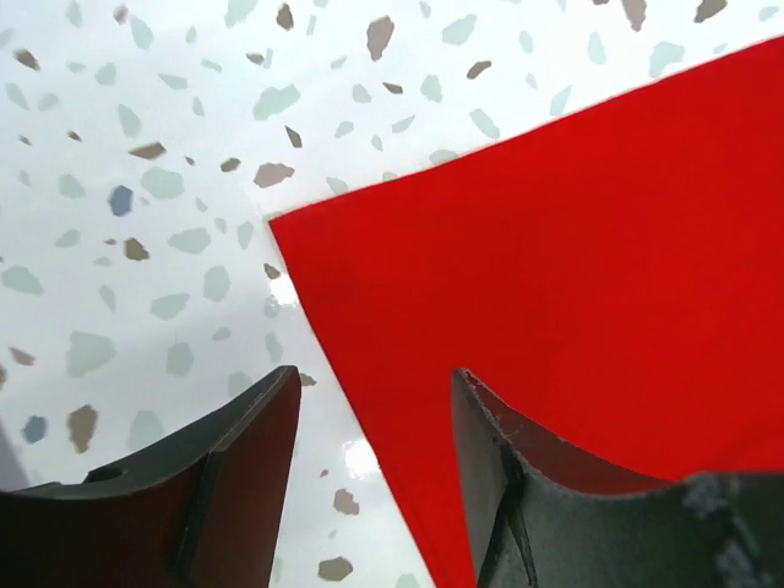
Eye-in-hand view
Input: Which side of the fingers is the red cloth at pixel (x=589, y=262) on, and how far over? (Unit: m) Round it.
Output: right by 0.11 m
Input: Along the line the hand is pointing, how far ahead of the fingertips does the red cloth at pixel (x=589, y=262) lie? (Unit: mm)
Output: 103 mm
